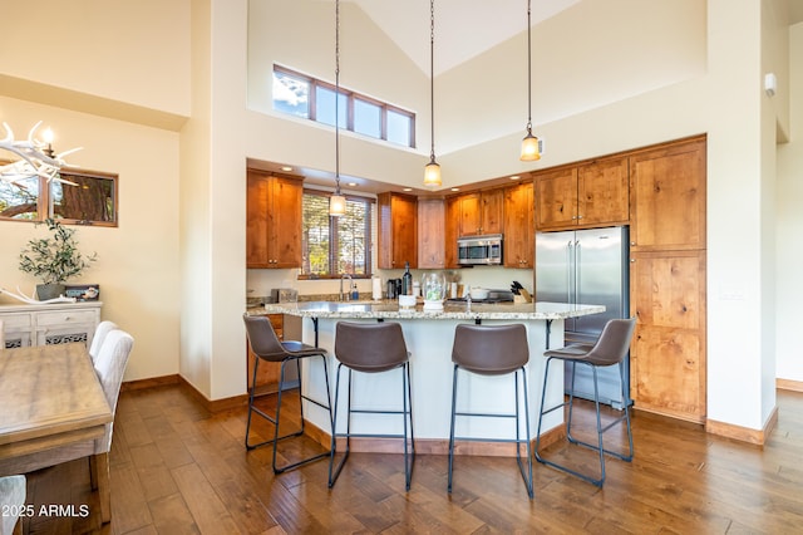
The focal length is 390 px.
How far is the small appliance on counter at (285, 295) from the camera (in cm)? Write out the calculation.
Edges: (270, 296), (298, 296)
True size ≈ 34.6 cm
Size in the image = 298 − 270 = 28 px
Depth = focal length × true size ÷ size in the image = 390 × 34.6 ÷ 28 = 481.9 cm
